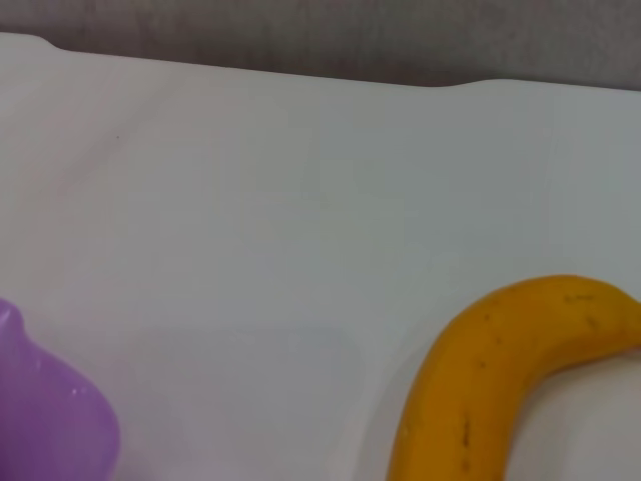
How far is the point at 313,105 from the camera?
439 mm

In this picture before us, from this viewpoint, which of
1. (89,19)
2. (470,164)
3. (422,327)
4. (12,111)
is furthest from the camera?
(89,19)

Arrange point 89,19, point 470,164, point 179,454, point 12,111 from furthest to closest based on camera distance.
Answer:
point 89,19, point 12,111, point 470,164, point 179,454

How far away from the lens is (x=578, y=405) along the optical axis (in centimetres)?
24.8

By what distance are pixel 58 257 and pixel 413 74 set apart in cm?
29.5

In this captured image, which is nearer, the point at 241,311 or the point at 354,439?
the point at 354,439

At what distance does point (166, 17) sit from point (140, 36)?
0.114 feet

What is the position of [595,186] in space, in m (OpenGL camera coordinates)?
(0.159, 0.033, -0.363)

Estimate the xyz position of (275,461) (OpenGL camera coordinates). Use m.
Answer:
(-0.020, -0.087, -0.241)

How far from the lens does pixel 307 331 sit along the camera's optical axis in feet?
0.951

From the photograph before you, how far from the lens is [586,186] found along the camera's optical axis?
36.3 cm

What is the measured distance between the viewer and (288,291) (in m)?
0.310

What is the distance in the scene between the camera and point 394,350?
279mm

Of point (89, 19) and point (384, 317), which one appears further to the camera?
point (89, 19)

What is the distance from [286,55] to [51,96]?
18.5 cm

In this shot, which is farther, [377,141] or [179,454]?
[377,141]

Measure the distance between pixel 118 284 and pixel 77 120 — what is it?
0.178m

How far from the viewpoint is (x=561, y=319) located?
0.241 m

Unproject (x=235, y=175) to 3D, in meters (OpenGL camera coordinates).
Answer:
(-0.058, 0.042, -0.383)

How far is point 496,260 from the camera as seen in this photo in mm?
321

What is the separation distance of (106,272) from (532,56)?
1.076ft

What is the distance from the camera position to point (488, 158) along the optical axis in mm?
387

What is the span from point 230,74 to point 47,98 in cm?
13.9
